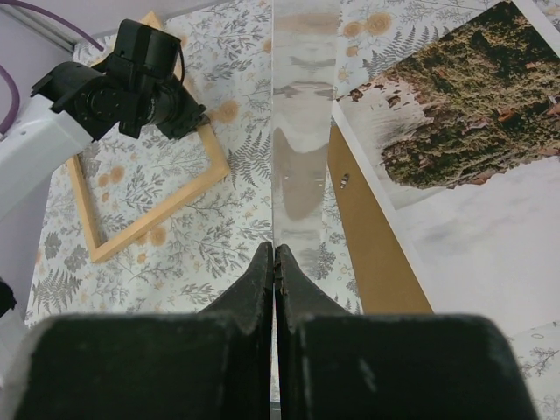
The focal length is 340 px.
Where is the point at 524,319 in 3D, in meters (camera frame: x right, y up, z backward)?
(0.290, -0.128, -0.400)

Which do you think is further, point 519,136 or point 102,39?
point 102,39

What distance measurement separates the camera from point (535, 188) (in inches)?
16.47

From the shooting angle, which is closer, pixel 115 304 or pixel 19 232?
pixel 115 304

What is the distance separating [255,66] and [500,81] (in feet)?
1.275

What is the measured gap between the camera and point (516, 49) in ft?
1.485

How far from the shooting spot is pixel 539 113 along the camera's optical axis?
43.0cm

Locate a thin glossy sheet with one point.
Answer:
(302, 131)

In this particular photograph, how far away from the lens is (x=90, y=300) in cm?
68.4

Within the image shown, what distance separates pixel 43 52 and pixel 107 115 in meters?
0.667

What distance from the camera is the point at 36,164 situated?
35.5 centimetres

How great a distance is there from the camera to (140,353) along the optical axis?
0.105 ft

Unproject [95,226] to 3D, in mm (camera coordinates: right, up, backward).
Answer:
(-381, -31, -711)

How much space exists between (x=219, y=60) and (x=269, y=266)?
63.6 cm

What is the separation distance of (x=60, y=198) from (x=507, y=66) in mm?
881

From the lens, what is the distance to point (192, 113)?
1.747 ft

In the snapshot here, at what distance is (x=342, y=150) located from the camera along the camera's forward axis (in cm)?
52.6

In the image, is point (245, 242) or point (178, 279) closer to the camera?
point (245, 242)
